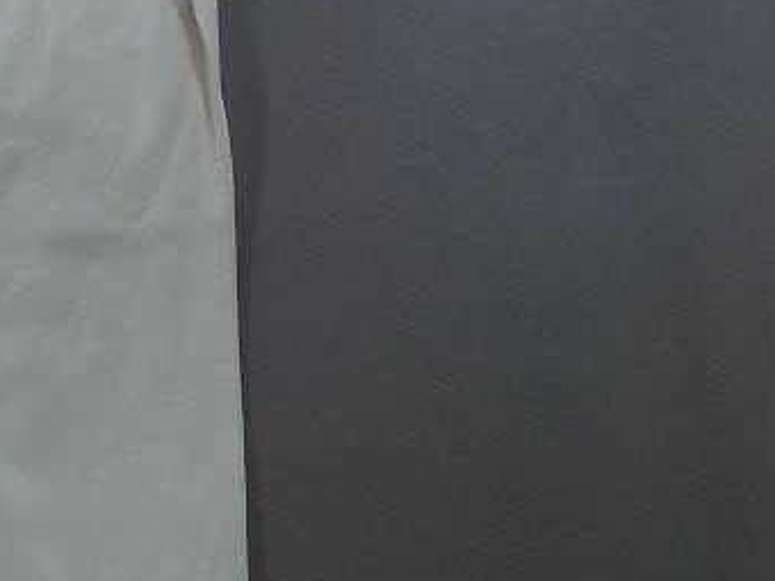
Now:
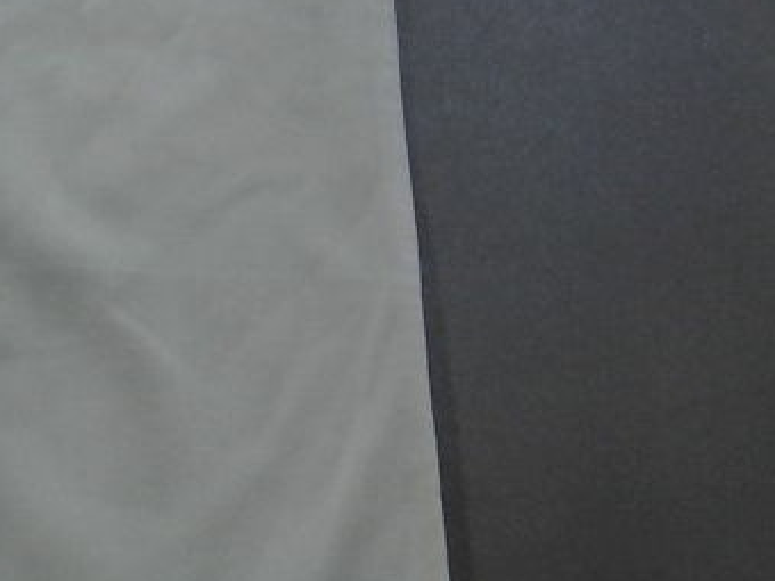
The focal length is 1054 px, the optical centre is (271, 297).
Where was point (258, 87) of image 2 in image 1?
[132, 357]
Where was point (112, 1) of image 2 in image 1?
[26, 287]
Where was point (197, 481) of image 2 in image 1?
out of view
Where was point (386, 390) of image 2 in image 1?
out of view
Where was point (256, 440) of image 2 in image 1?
out of view
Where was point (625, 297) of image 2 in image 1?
[398, 527]
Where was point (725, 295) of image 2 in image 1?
[475, 525]
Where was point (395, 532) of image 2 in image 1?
out of view
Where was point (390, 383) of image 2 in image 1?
out of view
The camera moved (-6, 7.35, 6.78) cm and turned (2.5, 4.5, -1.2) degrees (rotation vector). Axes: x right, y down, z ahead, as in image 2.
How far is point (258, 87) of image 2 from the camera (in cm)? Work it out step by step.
Same point in image 1: (132, 357)
Lens distortion: small
Corrected for the turn = (132, 357) rotated by (-2.5, -4.5, 1.2) degrees = (44, 401)
Shift in y = 401 - 87 = 314 px
Pixels from centre = 401 - 297 = 104 px
Depth = (focal length × move down - pixels from centre × move ahead) / shift = (1054 × 7.35 - 104 × 6.78) / 314 = (7746.9 - 705.12) / 314 = 7041.78 / 314 = 22.4 cm
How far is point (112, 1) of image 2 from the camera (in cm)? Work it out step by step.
Same point in image 1: (26, 287)
Lens distortion: small
Corrected for the turn = (26, 287) rotated by (-2.5, -4.5, 1.2) degrees = (-63, 327)
Shift in y = 327 - 1 = 326 px
Pixels from centre = 327 - 297 = 30 px
Depth = (focal length × move down - pixels from centre × move ahead) / shift = (1054 × 7.35 - 30 × 6.78) / 326 = (7746.9 - 203.4) / 326 = 7543.5 / 326 = 23.1 cm
